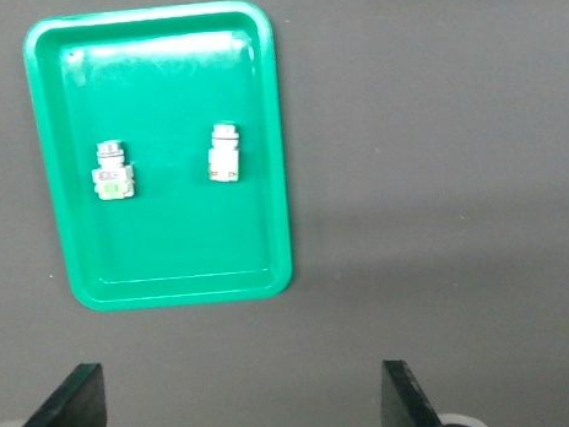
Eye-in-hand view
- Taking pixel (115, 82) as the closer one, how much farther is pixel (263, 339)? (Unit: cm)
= 8.2
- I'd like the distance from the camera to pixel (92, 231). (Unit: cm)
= 56.7
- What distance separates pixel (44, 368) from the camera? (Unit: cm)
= 61.6
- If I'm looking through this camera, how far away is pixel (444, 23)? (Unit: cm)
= 52.1
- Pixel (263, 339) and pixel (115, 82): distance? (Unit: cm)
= 35.8
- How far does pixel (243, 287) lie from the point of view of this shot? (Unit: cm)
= 56.8
